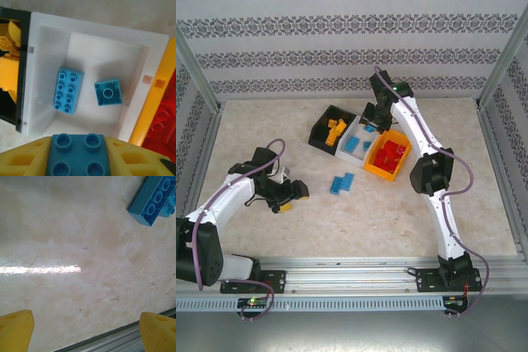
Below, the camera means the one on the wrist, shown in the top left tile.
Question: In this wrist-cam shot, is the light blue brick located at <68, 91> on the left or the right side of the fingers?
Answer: left

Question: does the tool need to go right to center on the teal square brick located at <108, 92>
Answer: Yes.

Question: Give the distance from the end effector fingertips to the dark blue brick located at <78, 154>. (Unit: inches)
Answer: 0.6

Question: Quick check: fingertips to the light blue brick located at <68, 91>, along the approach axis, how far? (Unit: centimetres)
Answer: 11.6

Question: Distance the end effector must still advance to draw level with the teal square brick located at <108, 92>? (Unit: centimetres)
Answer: 9.8

